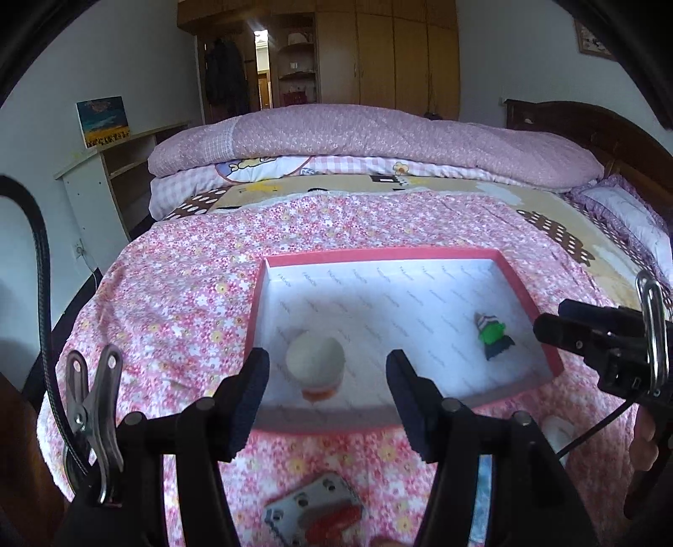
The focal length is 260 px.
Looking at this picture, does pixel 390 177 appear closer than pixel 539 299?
No

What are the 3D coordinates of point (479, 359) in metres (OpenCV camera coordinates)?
(0.144, 0.067, 0.204)

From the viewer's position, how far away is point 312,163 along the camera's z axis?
2.160 feet

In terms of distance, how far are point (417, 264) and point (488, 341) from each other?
0.383 feet

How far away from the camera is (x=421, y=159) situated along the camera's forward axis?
0.66 m

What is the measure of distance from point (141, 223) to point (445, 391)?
4.965 feet

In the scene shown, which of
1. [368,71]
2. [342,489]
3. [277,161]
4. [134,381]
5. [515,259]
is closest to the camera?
[342,489]

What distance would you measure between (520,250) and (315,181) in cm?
50.7

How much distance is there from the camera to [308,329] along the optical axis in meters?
0.23

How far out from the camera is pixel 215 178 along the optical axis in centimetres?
63.9

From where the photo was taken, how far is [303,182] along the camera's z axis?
2.058ft

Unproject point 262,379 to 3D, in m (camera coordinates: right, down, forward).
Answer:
(-0.027, 0.039, 0.103)

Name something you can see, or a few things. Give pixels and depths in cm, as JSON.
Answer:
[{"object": "red-rimmed box", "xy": [379, 253], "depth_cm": 26.8}, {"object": "white cap", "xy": [316, 364], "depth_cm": 16.5}]

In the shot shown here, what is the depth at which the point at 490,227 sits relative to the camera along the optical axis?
0.41 m

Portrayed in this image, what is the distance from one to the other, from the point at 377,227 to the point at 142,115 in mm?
2228

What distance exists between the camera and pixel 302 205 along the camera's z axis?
1.383 ft

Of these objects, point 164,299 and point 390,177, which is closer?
point 164,299

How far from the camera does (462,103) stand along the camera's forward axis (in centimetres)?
207.8
